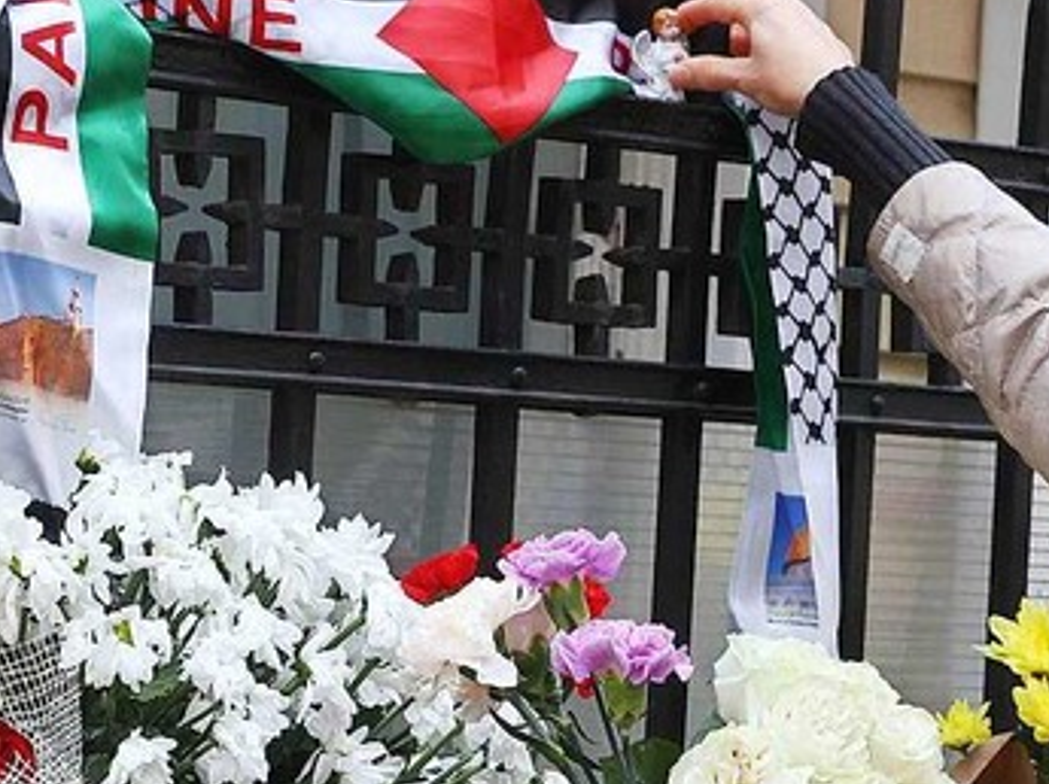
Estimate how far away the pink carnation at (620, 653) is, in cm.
244.3
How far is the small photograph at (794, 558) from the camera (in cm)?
301.8
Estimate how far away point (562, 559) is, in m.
2.475
